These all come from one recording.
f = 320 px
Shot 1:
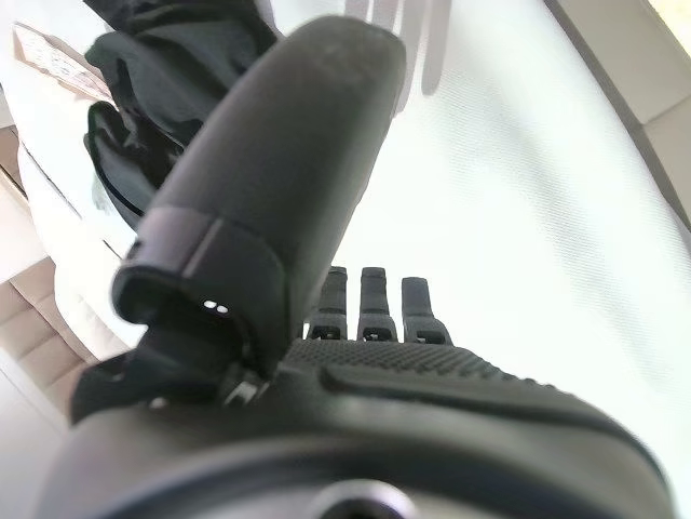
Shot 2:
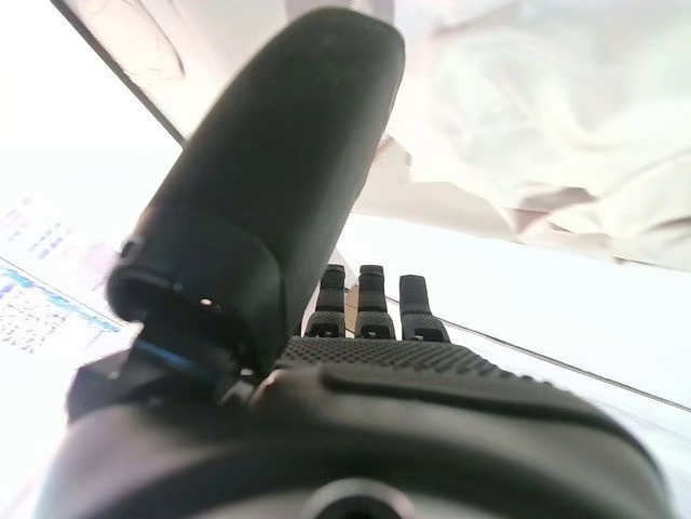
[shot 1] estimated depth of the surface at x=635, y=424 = 32 cm
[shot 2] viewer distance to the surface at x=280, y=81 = 6 cm
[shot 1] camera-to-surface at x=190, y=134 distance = 35 cm
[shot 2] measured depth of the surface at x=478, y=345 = 74 cm
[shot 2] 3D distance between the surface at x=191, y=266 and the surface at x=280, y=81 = 4 cm
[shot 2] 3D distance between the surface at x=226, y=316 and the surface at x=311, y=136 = 3 cm
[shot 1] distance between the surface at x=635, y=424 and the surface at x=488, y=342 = 16 cm
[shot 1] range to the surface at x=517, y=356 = 34 cm
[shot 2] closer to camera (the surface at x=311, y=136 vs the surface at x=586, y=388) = the surface at x=311, y=136
